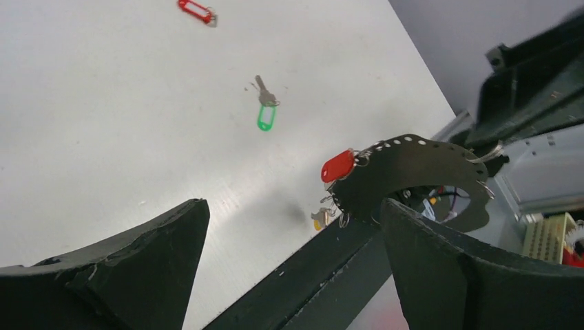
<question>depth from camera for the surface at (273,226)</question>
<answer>0.387 m</answer>
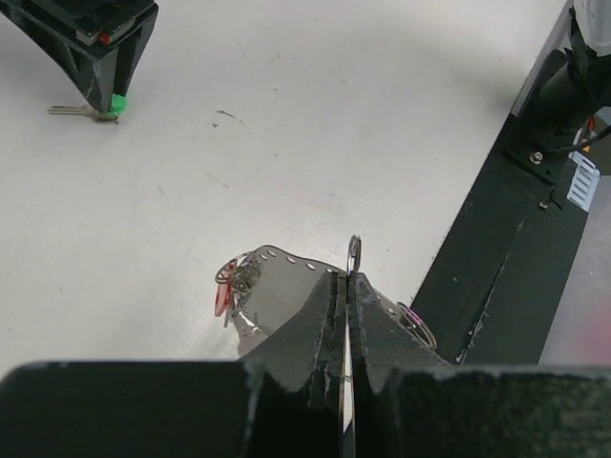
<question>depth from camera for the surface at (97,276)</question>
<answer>0.349 m</answer>
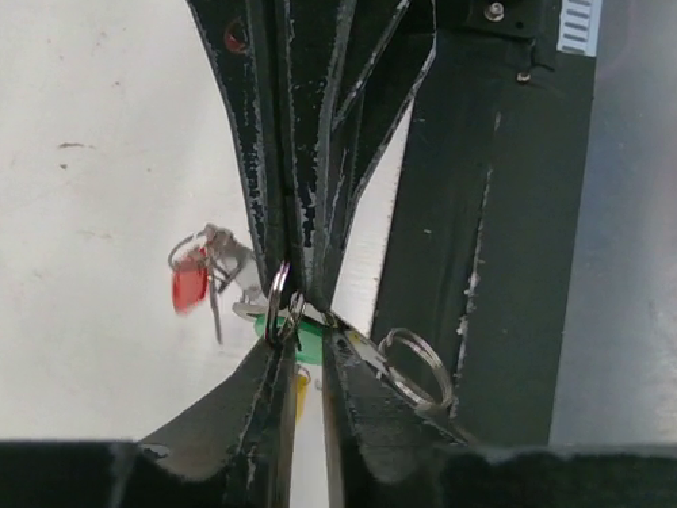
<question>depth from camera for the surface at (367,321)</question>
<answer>0.394 m</answer>
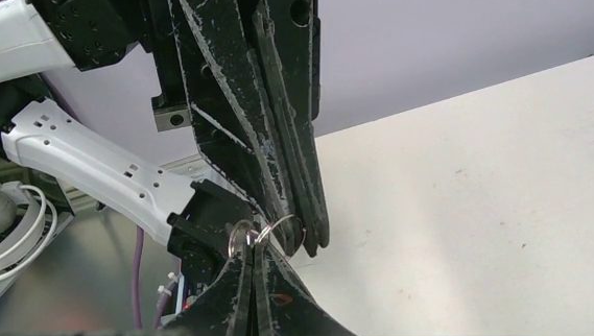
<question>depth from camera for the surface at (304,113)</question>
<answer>0.169 m</answer>
